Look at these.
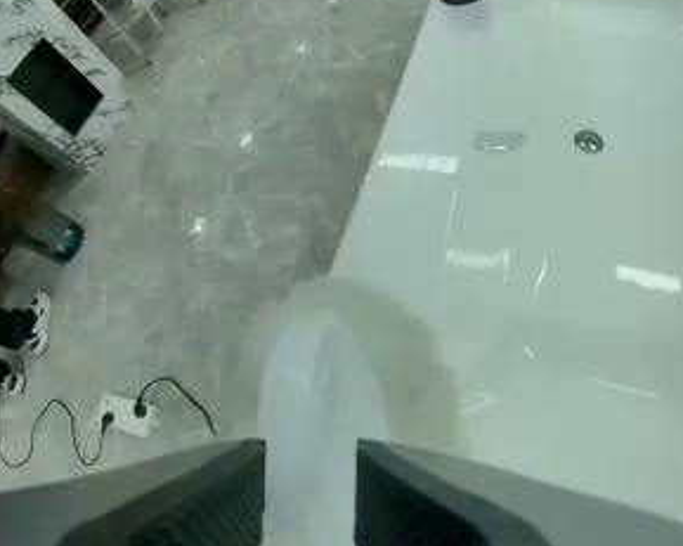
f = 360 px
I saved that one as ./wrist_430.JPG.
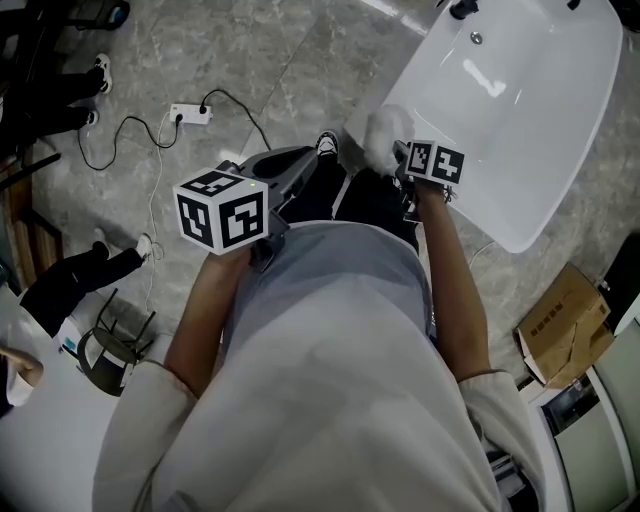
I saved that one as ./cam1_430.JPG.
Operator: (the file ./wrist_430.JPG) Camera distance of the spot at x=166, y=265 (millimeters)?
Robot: 1077 millimetres.
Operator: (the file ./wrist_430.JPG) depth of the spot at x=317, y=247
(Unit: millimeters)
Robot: 933 millimetres.
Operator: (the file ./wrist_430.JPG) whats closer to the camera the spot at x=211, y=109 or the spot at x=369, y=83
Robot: The spot at x=369, y=83.
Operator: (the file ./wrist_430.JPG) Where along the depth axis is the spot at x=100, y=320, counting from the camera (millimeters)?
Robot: 1083 millimetres.
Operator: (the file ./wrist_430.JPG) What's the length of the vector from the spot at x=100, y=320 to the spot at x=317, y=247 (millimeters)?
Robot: 830 millimetres.
